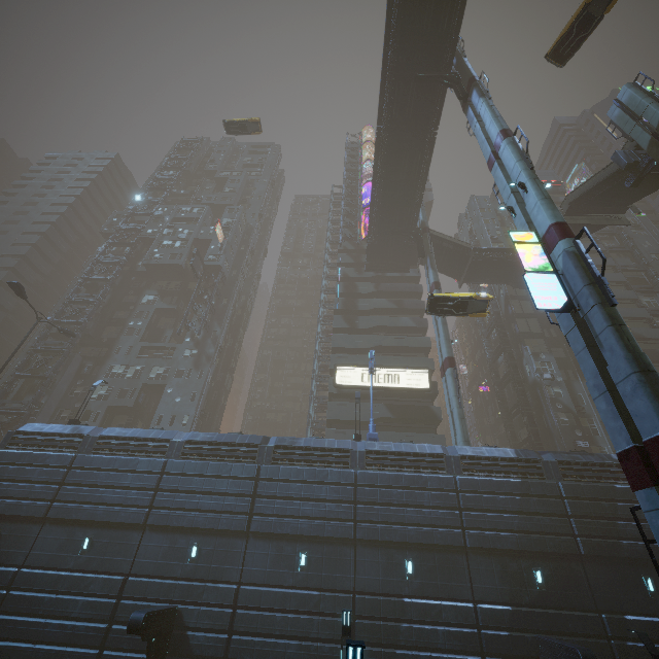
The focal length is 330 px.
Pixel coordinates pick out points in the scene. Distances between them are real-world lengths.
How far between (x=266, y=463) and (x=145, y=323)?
34194 millimetres

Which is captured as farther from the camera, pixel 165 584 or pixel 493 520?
pixel 493 520

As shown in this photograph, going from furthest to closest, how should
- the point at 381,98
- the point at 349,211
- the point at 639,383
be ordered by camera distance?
the point at 349,211 > the point at 381,98 > the point at 639,383

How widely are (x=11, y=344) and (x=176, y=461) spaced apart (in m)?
53.8

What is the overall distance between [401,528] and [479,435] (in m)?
36.3

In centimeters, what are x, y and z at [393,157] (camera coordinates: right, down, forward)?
(657, -1760, 3362)

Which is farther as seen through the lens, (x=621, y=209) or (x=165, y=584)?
(x=621, y=209)

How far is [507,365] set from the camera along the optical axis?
39.3m

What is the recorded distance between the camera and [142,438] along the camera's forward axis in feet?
73.2

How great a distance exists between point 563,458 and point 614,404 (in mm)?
13463

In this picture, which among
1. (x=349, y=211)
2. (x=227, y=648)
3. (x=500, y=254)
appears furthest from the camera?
(x=349, y=211)

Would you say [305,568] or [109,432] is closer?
[305,568]

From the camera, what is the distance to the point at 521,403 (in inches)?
1435

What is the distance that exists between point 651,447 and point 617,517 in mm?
13964

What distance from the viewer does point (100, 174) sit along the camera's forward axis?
7200cm

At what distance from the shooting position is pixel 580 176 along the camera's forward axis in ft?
236

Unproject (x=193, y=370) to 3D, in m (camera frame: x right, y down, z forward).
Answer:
(-17.08, 5.09, 41.25)

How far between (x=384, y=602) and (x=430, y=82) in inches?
1450

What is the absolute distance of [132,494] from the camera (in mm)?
19719

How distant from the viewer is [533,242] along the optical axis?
14.4 metres

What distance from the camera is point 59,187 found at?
67875 millimetres

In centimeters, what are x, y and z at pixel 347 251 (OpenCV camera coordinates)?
(278, -1197, 5075)

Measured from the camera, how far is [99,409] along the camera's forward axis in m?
38.4
